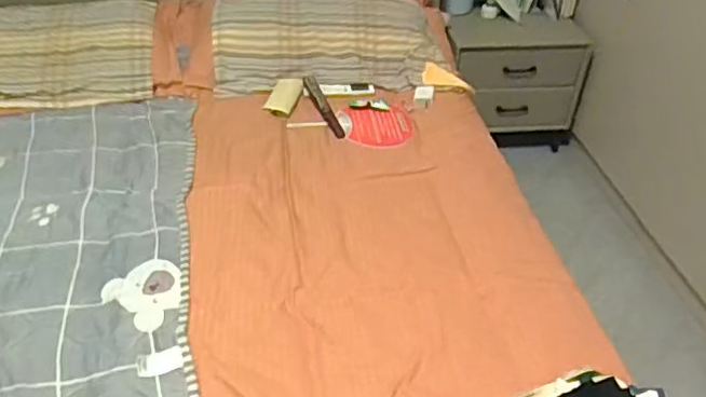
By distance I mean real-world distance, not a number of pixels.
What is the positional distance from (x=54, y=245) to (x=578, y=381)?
0.989 m

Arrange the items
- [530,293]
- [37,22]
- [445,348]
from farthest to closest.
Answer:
1. [37,22]
2. [530,293]
3. [445,348]

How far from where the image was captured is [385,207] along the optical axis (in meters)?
1.397

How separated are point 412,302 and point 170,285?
0.447 m

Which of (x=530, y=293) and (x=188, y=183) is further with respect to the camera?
(x=188, y=183)

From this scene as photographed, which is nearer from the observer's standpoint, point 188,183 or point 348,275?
point 348,275

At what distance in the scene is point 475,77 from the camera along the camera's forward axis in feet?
8.009

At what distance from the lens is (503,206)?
55.41 inches

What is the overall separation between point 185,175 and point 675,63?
5.300ft

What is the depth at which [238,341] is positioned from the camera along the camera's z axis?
1.068m

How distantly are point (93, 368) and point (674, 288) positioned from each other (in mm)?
1650

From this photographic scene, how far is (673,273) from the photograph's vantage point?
1933 mm

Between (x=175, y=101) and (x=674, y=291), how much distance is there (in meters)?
1.553

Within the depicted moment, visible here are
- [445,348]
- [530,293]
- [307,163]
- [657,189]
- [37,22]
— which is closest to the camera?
[445,348]

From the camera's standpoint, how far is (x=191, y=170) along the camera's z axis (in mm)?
1455

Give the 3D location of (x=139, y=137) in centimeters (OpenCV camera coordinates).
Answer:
(-52.4, -15.0, 155.6)

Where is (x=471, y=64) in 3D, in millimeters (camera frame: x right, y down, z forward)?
(452, -514, 2420)

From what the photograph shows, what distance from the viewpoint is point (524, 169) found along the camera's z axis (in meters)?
2.488

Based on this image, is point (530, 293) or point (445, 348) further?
point (530, 293)

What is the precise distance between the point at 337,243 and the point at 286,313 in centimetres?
21.7

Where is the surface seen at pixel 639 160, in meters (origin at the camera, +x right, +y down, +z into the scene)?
(0.976, -0.131, 2.155)

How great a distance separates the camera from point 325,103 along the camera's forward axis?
1.738m

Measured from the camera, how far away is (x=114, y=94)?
1.705 metres
